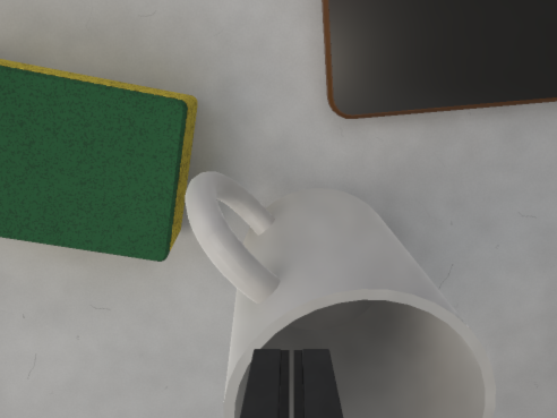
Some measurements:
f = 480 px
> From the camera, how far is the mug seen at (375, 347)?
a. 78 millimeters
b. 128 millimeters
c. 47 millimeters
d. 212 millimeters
d. 212 millimeters
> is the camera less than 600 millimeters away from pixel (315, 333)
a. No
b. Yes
b. Yes
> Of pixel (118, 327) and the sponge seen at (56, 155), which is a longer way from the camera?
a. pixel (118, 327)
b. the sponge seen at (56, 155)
a. pixel (118, 327)
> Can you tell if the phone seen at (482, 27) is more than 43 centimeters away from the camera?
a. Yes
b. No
b. No
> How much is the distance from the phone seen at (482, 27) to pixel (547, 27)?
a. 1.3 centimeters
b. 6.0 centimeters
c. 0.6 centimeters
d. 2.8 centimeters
d. 2.8 centimeters
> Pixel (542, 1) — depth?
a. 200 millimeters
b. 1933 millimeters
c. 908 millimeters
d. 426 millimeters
a. 200 millimeters
